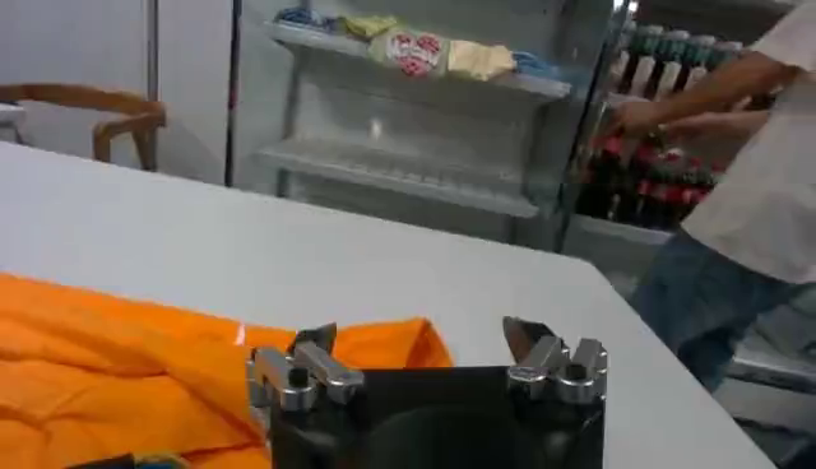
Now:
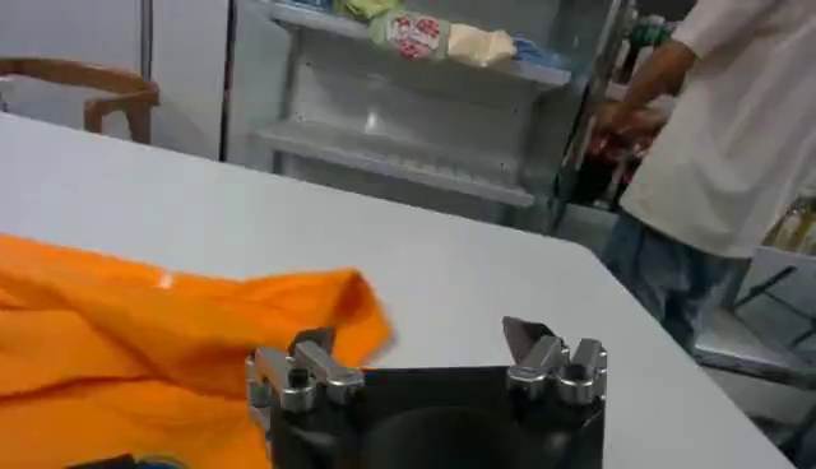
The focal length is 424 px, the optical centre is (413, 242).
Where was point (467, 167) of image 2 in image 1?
[470, 180]
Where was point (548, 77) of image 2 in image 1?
[549, 89]
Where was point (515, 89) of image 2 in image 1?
[516, 101]
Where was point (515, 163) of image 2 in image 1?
[518, 175]
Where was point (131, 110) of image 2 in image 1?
[139, 132]
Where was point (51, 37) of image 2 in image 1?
[61, 63]
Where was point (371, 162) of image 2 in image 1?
[375, 178]
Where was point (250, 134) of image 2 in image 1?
[254, 153]
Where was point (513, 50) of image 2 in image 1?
[513, 64]
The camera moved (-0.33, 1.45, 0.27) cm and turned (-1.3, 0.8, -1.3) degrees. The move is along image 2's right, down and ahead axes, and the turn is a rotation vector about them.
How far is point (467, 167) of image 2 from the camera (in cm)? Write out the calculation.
In image 1: (470, 180)
Lens distortion: small
Corrected for the turn = (470, 180) rotated by (1.3, -0.8, 1.3) degrees = (466, 172)
Shift in y = 172 - 167 = 5 px, too small to triangulate
Depth by eye: about 146.6 cm
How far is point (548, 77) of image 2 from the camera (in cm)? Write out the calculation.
In image 1: (549, 89)
Lens distortion: small
Corrected for the turn = (549, 89) rotated by (1.3, -0.8, 1.3) degrees = (547, 82)
Shift in y = 82 - 77 = 5 px, too small to triangulate
Depth by eye: about 119.9 cm
